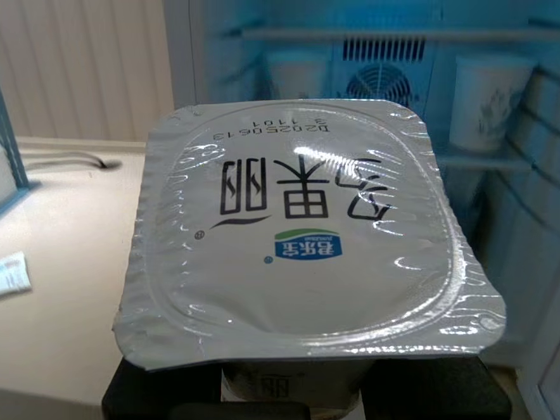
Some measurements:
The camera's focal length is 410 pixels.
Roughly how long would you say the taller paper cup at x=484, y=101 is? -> 9.7 cm
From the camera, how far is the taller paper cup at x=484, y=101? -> 41.0 cm
